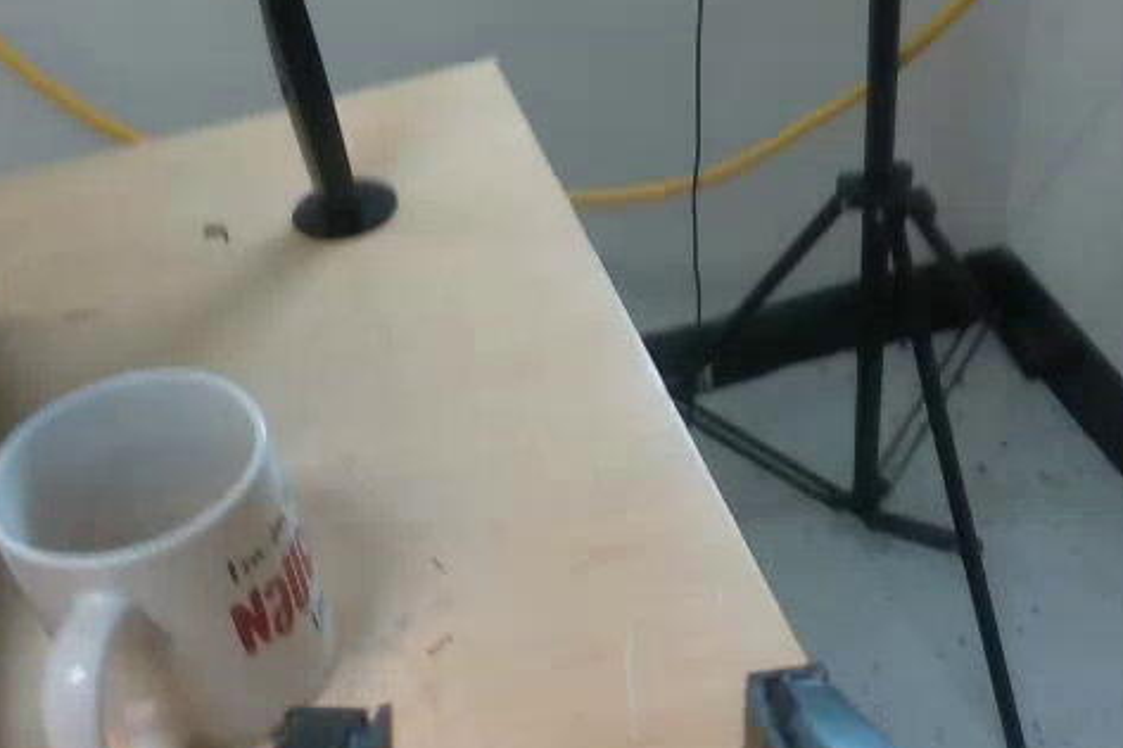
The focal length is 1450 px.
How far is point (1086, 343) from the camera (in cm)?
154.8
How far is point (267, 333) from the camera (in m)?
0.610
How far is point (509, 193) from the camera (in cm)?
66.5
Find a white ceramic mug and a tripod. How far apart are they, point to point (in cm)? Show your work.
White ceramic mug: pixel (136, 502), depth ≈ 46.5 cm
Tripod: pixel (884, 193), depth ≈ 118.9 cm
Gap in the image plane ≈ 47.5 cm
Depth gap = 118.9 - 46.5 = 72.4 cm
Straight-line distance = √(gap in the image plane² + depth gap²) = √(47.5² + 72.4²) = 86.6 cm
